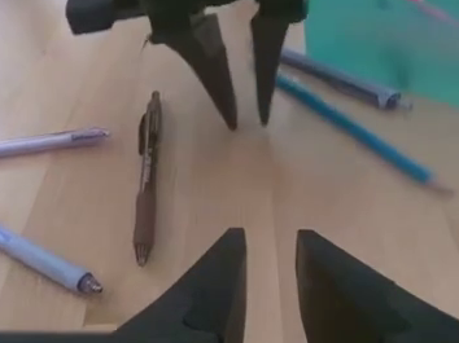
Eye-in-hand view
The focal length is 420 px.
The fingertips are 9.5 centimetres off the work surface.
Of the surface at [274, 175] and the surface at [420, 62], the surface at [274, 175] is lower.
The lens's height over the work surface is 19.0 centimetres.
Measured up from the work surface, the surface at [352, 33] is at 2.7 centimetres.
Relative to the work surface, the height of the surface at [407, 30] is 4.0 centimetres.
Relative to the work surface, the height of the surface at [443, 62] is 2.6 centimetres.
